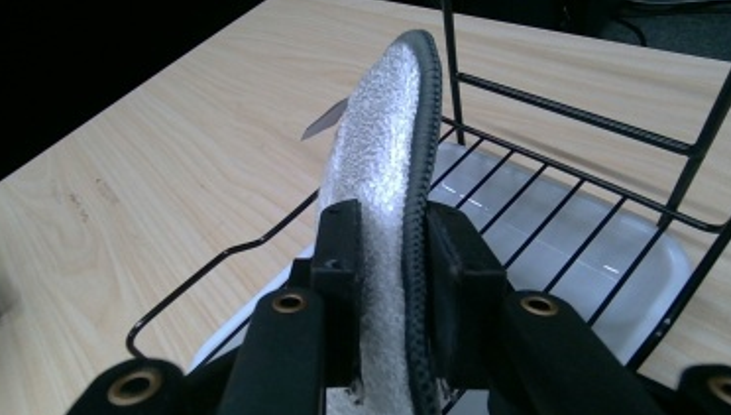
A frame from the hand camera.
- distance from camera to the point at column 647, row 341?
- Approximately 6.0 inches
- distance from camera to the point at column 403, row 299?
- Approximately 3.6 inches
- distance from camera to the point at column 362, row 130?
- Approximately 5.0 inches
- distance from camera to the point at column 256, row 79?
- Approximately 15.0 inches
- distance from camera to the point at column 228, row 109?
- Approximately 14.3 inches
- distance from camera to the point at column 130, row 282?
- Approximately 10.4 inches
